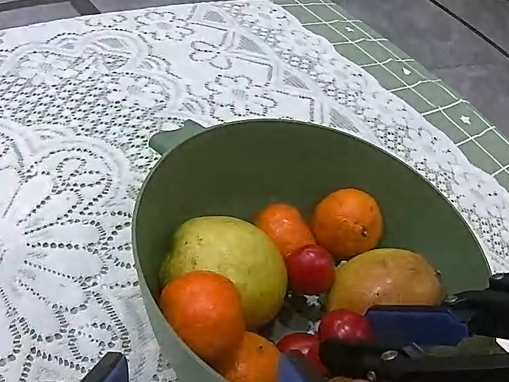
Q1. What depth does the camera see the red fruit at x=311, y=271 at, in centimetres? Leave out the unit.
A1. 29.3

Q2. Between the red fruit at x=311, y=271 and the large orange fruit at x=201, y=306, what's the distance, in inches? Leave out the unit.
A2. 3.6

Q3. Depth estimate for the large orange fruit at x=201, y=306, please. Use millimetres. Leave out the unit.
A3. 227

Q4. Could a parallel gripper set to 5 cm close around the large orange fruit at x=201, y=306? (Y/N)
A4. Y

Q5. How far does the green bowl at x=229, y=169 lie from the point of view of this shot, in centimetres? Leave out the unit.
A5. 31.3

